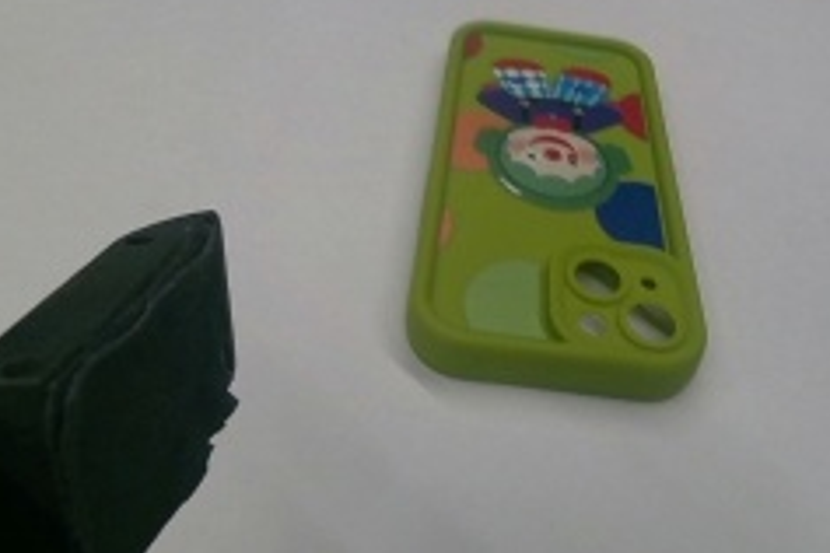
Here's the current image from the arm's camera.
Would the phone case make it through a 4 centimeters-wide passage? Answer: no
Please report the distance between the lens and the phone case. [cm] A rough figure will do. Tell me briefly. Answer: It's 19 centimeters away.
